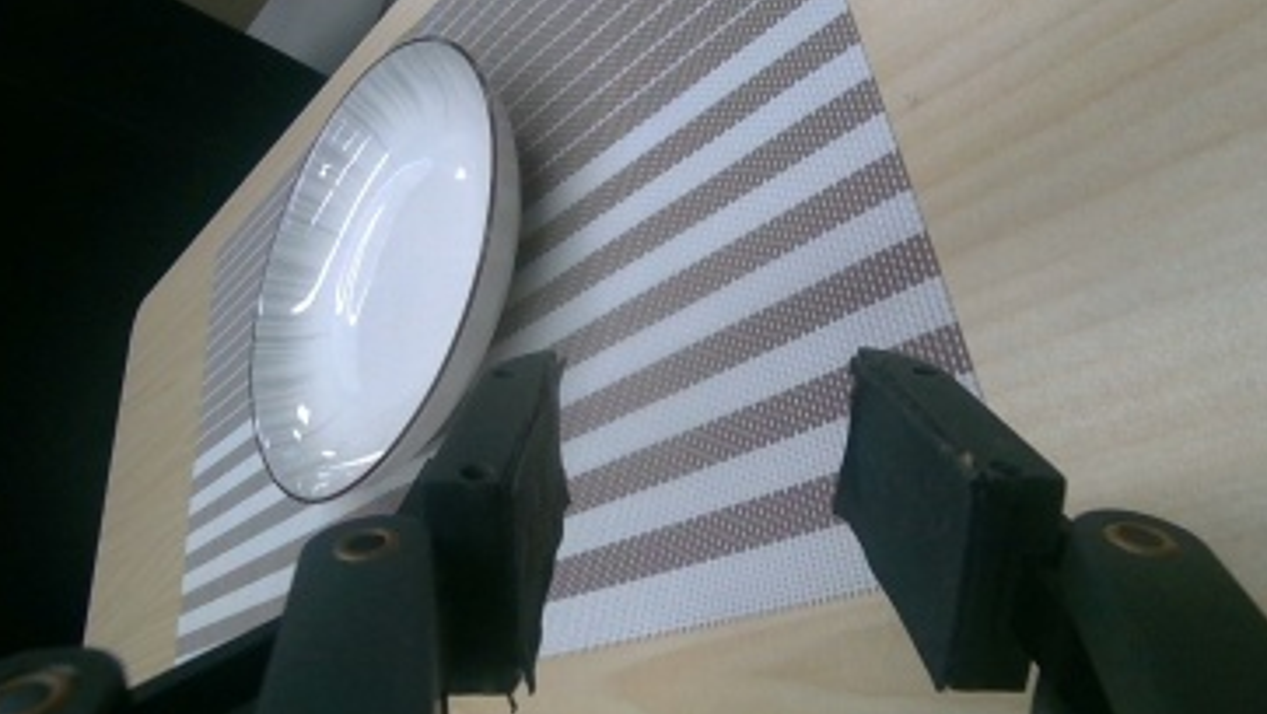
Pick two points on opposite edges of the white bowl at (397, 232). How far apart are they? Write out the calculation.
Physical span ≈ 17.2 cm
Edge pixels: (312, 498), (461, 53)
Apparent span = sqrt((461 - 312)^2 + (498 - 53)^2) = 469 px
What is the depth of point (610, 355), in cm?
23.0
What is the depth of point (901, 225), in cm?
17.3
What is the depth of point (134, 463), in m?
0.546
